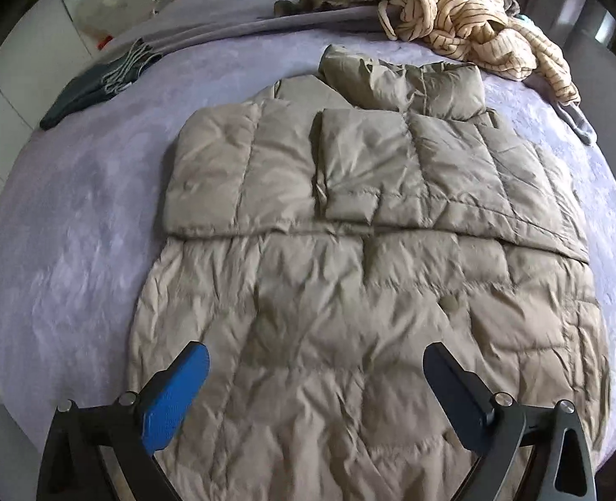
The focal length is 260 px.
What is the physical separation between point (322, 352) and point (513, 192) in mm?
251

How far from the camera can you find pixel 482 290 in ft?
0.606

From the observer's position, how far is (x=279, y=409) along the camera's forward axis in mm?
159

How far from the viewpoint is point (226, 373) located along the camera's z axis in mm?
179

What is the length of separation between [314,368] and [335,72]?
0.338 meters

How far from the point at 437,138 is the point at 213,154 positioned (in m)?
0.234

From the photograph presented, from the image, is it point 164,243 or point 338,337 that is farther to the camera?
point 164,243

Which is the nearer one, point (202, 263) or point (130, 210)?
point (202, 263)

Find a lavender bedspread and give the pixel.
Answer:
[69,217]

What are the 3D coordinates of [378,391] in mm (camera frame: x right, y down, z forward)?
(48, 95, 153)

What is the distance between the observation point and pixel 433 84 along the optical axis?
264mm

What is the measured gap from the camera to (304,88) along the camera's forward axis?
0.913 ft

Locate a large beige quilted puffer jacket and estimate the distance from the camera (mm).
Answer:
(355, 276), 199 mm

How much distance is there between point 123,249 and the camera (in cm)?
25.0

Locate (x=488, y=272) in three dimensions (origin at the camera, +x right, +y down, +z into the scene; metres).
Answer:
(0.161, 0.017, 0.191)

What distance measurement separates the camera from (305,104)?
10.37 inches

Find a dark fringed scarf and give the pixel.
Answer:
(99, 82)

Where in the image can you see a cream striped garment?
(481, 28)

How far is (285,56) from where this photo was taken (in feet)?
1.262

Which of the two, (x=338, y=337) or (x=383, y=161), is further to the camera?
(x=383, y=161)

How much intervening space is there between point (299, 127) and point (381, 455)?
0.300 metres
